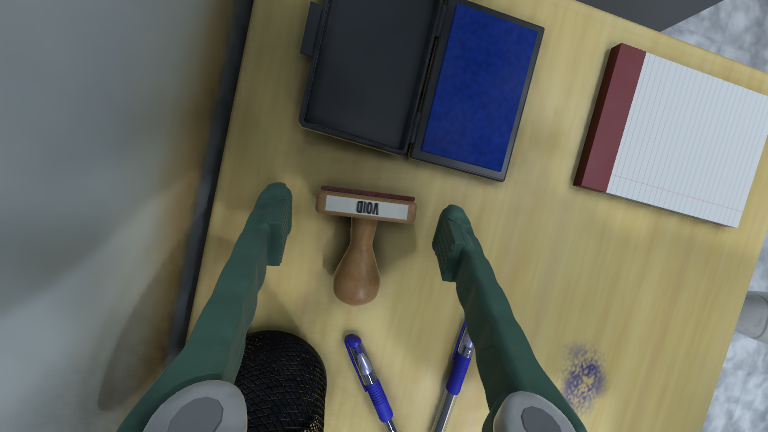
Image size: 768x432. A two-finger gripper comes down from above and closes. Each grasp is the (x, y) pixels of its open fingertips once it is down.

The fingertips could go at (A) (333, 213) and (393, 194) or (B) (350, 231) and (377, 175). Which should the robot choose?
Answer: B

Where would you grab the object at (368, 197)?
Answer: [[361, 231], [367, 174]]

